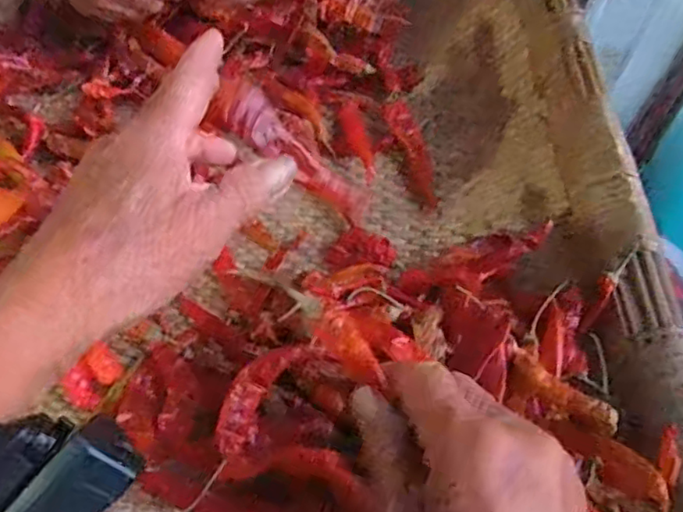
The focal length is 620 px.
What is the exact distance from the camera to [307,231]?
17.43 inches

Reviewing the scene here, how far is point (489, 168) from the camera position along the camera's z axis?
462 millimetres

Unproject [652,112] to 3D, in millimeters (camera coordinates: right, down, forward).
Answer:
(469, -217, 929)

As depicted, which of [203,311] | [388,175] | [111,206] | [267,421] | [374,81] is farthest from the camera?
[374,81]

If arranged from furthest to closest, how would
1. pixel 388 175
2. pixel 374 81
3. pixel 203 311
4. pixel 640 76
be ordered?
1. pixel 640 76
2. pixel 374 81
3. pixel 388 175
4. pixel 203 311

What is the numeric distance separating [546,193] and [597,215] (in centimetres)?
4.5

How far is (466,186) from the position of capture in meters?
0.465

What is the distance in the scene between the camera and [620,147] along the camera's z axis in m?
0.385

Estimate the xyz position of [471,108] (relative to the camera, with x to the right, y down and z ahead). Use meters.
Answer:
(0.107, -0.121, 0.505)

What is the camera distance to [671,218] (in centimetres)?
95.9

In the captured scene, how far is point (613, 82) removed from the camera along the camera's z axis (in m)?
0.896

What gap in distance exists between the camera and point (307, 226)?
446 mm

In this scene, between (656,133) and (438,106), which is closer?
(438,106)

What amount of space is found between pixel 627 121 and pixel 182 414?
34.00 inches

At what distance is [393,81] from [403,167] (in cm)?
9.7

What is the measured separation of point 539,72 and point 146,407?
356 mm

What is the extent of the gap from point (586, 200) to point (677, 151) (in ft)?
2.153

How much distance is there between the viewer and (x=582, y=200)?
1.277 feet

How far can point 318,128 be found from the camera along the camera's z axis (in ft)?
1.653

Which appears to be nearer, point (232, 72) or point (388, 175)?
point (388, 175)

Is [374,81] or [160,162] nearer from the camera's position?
[160,162]

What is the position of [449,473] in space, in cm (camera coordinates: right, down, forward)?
(3.5, 7.0, 19.8)

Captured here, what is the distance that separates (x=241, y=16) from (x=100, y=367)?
32.8 cm
